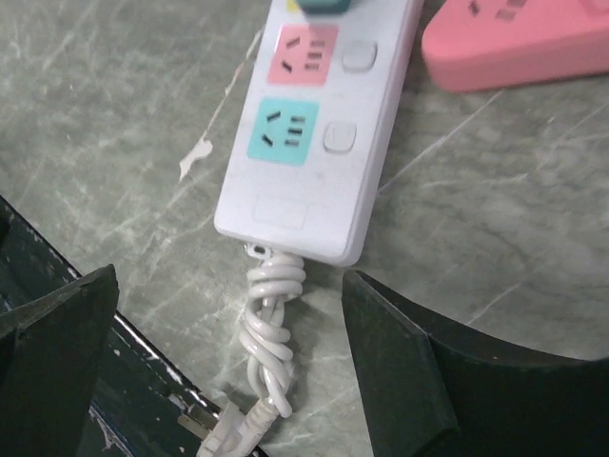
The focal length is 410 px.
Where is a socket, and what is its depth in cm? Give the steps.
Location: (307, 42)
Endpoints: (295, 85), (310, 25)
Size in pixels = √((310 − 295)² + (85 − 25)²) = 62 px
Physical size ≈ 3.3 cm
Distance from the camera = focal length × physical size ÷ size in pixels = 410 × 3.3 ÷ 62 = 21.8 cm
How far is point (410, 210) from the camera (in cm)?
21.2
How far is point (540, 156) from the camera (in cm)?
18.9
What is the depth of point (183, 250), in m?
0.27
